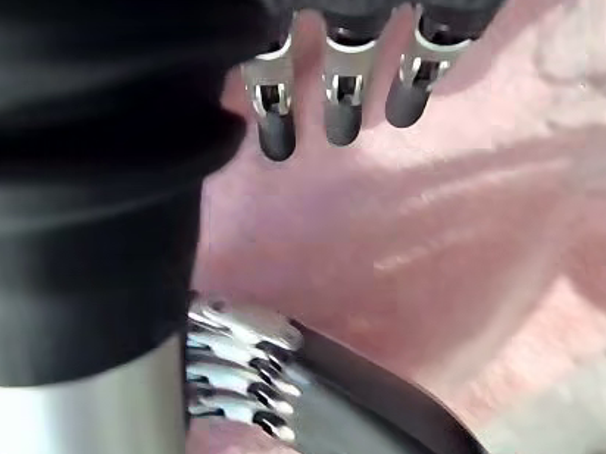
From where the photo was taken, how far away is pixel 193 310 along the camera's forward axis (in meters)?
0.19

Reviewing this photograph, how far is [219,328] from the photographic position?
0.633 feet

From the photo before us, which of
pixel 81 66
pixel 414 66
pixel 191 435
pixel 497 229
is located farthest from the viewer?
pixel 497 229

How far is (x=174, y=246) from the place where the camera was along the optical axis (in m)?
0.06

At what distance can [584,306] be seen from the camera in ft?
0.93

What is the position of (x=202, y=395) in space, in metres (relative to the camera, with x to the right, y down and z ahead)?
(-0.045, 0.076, 0.197)

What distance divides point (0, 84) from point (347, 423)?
174 millimetres

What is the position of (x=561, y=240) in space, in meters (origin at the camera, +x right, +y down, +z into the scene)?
(0.151, 0.008, 0.265)

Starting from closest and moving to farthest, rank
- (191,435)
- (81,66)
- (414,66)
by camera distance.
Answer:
1. (81,66)
2. (414,66)
3. (191,435)

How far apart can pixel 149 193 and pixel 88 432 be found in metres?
0.04

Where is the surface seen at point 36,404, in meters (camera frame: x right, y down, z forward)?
(-0.037, 0.025, 0.060)

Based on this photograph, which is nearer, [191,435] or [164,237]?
[164,237]

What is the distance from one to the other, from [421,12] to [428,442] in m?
0.15

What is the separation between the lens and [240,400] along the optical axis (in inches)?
7.66

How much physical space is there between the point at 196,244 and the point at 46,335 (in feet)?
0.08

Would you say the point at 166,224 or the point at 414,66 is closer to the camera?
the point at 166,224

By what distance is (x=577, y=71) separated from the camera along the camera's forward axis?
0.803ft

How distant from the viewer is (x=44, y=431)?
0.206 ft

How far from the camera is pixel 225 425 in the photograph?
0.703ft

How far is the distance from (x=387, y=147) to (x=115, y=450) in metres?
0.20

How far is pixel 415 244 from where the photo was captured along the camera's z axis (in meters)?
0.26

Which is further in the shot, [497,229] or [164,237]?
[497,229]
